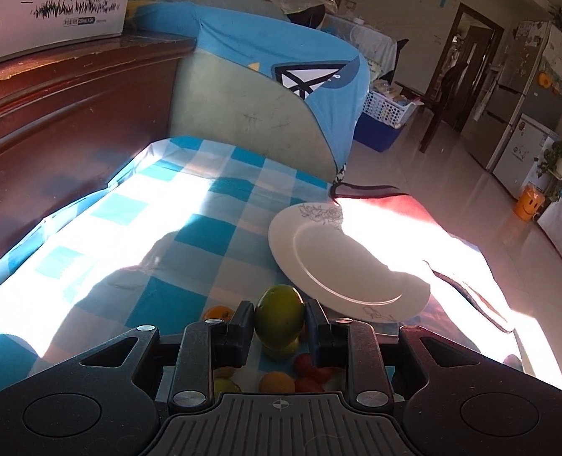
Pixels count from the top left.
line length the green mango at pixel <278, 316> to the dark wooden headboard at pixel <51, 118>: 26 centimetres.
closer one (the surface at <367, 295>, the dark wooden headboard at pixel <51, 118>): The dark wooden headboard at pixel <51, 118>.
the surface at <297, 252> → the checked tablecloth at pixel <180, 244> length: 13 centimetres.
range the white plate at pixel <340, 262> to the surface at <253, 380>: 18 centimetres.
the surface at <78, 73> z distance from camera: 21 centimetres.
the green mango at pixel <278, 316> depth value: 14 centimetres.
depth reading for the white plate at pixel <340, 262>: 35 centimetres.
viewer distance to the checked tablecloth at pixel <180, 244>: 31 centimetres.
